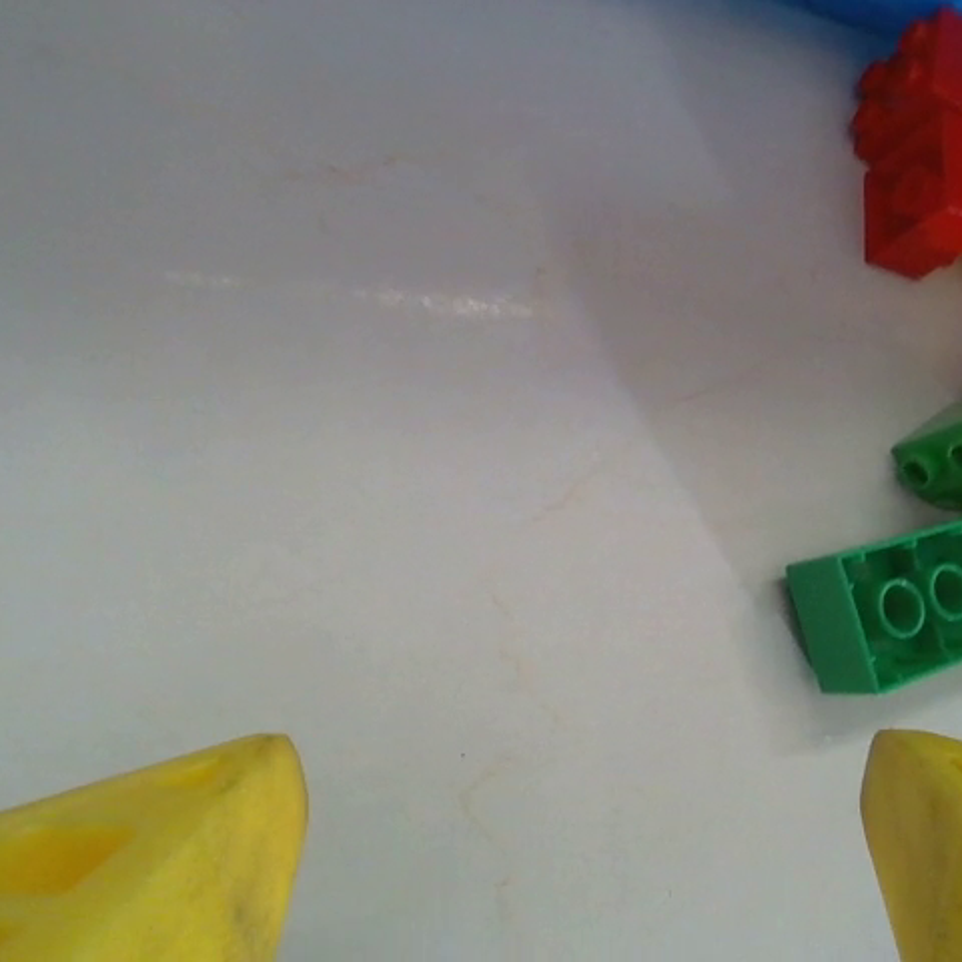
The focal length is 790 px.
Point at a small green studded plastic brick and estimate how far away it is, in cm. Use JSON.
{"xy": [896, 610], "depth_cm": 18.2}
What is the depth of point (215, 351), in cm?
15.8
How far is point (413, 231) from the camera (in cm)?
18.0
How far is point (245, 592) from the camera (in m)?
0.150
